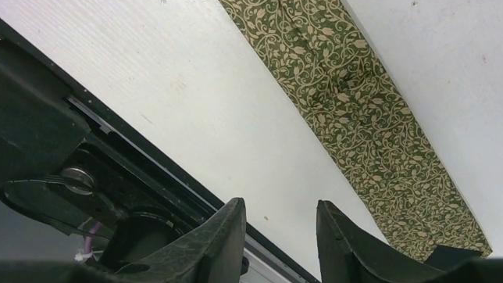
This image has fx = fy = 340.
how far sideways is the fabric at pixel (287, 12) from the tool tip
(in m)

Right: 0.004 metres

How far must the end effector move forward until its tips are level with the fabric at pixel (287, 12), in m?

0.119 metres

